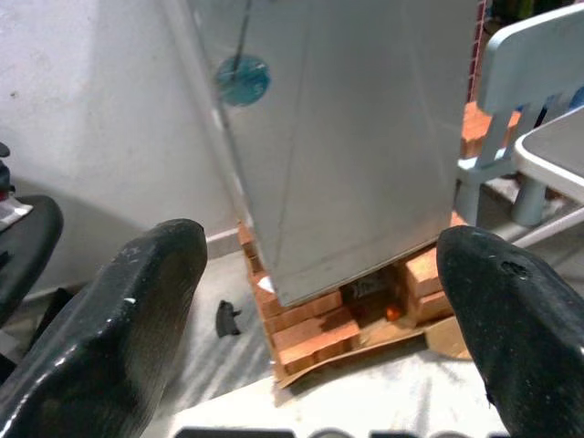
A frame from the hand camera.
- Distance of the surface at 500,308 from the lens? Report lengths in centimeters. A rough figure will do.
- approx. 7 centimeters
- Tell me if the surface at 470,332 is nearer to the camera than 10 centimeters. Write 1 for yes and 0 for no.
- 1
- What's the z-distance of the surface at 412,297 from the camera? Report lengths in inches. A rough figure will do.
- approx. 34 inches
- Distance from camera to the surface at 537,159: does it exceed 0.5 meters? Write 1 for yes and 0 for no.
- 1
